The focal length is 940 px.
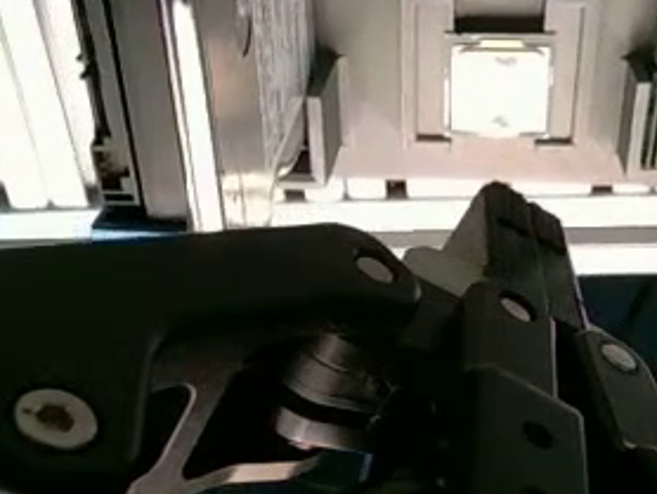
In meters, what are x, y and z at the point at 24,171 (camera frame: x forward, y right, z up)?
(0.384, -0.117, 0.029)

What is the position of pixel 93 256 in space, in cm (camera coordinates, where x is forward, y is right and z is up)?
(9.6, -2.3, -0.1)

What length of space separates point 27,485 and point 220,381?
0.114ft

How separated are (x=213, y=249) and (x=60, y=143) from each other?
0.288 m

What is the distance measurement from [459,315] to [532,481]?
34mm

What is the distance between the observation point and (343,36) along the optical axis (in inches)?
12.97

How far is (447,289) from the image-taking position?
0.125 meters

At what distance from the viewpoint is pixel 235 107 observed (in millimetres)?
217

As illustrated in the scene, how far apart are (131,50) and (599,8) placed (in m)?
0.176

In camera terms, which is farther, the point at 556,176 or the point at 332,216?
the point at 332,216

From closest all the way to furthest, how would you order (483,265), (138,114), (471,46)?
(483,265) < (138,114) < (471,46)

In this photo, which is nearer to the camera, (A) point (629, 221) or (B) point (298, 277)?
(B) point (298, 277)

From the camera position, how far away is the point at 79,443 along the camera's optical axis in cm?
7.4

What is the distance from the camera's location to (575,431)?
9.5 centimetres

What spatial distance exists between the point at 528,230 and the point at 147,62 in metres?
0.085

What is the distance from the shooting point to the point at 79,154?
1.239 ft

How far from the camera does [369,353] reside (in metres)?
0.114

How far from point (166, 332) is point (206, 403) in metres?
0.015

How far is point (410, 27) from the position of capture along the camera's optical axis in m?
0.315

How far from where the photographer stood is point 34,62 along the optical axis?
0.360 metres

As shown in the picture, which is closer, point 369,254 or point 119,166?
point 369,254

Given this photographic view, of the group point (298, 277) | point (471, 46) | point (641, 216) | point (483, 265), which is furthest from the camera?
point (641, 216)

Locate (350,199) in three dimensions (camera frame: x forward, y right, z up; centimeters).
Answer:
(37.2, 1.0, 1.8)
